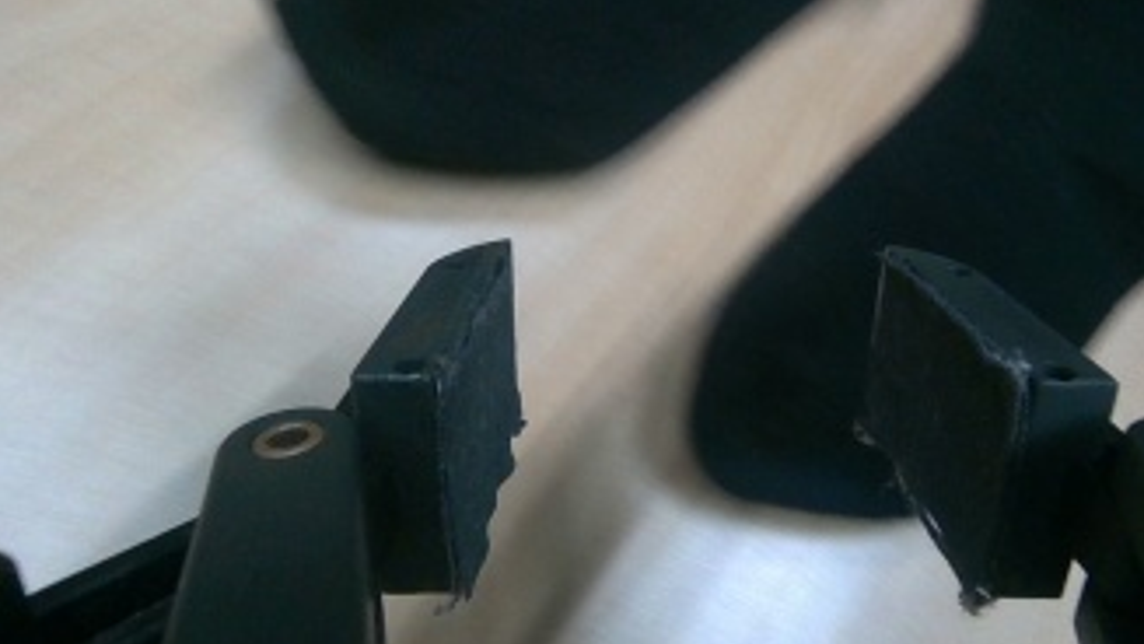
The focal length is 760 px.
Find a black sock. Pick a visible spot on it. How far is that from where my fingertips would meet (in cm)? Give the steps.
Where the fingertips would meet: at (691, 331), depth ≈ 11.4 cm
Black sock: at (1026, 180), depth ≈ 20.8 cm
Ahead = object depth - fingertip depth = 20.8 - 11.4 = 9.4 cm
Right of the fingertips ≈ 10.0 cm
Down from the fingertips ≈ -3.5 cm
Total distance = √(ahead² + right² + down²) = √(9.4² + 10.0² + (-3.5)²) = 14.2 cm
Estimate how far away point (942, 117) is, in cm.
21.3
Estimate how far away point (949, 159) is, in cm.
20.3
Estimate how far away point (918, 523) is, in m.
0.157
